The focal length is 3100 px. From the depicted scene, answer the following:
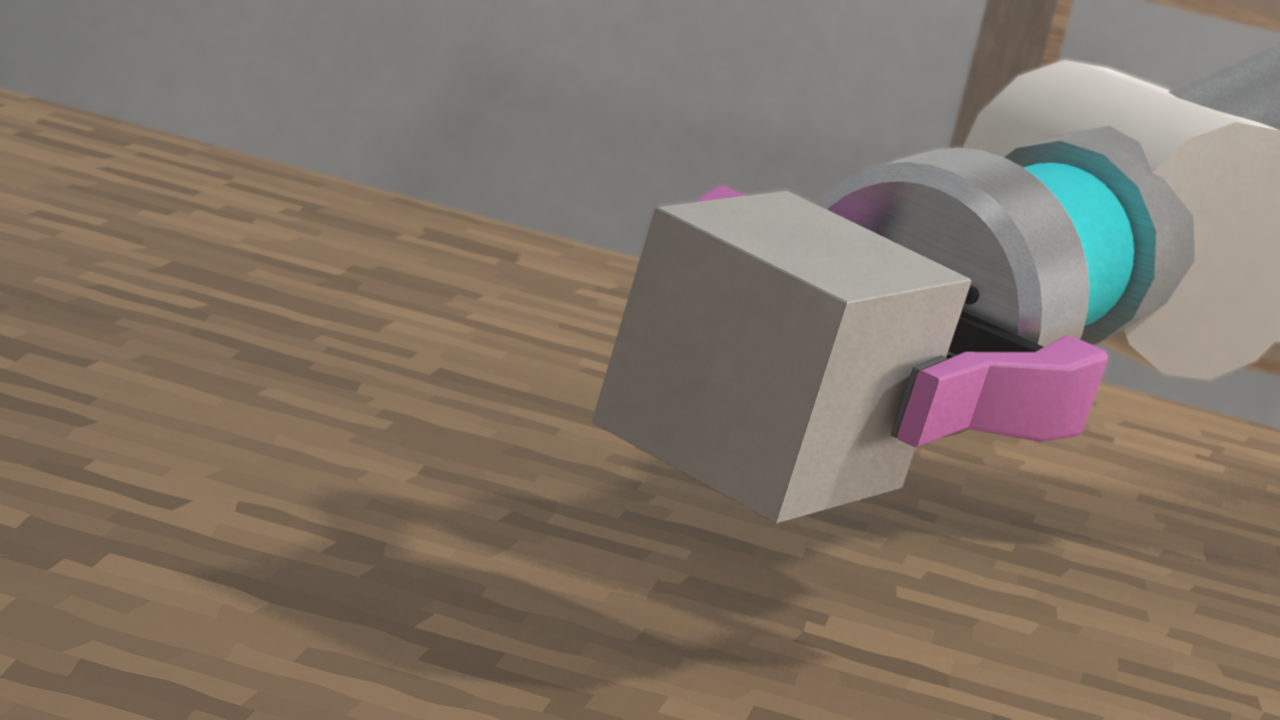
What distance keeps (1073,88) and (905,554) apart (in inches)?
6.47

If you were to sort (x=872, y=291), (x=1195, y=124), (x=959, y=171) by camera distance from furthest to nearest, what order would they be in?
1. (x=1195, y=124)
2. (x=959, y=171)
3. (x=872, y=291)

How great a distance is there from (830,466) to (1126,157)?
0.223 meters

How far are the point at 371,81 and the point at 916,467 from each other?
333.3 cm

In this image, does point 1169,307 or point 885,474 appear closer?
point 885,474

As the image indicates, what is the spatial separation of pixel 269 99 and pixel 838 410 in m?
3.646

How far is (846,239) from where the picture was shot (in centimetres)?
76.2

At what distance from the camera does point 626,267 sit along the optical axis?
1.282 m

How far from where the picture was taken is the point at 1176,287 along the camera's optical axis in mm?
943

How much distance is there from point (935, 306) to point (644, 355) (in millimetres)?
71

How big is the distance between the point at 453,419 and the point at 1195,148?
0.792 ft

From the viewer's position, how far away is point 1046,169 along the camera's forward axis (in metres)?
0.904

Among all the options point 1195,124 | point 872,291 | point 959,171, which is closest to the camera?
point 872,291

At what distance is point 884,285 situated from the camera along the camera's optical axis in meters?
0.735

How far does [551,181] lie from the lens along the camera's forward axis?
14.336 ft

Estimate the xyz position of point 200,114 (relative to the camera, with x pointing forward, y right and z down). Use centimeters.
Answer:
(431.5, -61.1, -34.2)

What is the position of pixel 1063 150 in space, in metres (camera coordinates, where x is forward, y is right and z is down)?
(0.919, 0.125, -0.062)

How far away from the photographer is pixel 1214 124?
36.87 inches

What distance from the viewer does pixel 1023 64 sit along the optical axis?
247.1cm

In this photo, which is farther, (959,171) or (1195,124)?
(1195,124)

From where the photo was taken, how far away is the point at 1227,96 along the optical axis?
0.962 meters

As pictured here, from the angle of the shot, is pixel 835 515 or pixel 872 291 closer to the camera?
pixel 872 291

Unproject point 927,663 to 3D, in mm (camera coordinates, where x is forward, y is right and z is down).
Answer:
(825, 76, 81)
